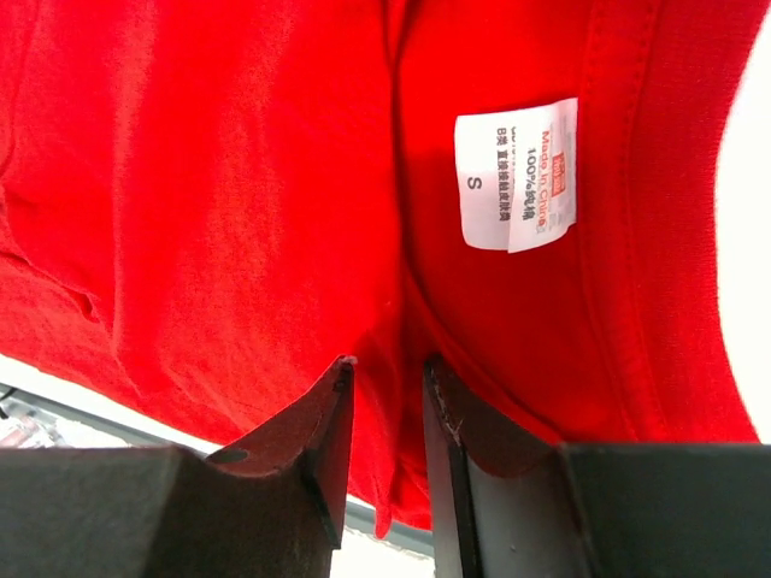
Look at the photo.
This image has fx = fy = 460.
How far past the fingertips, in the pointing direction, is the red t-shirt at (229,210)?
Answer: 31 mm
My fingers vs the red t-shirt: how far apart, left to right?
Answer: 46 mm to the left
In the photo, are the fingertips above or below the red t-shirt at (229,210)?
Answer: below
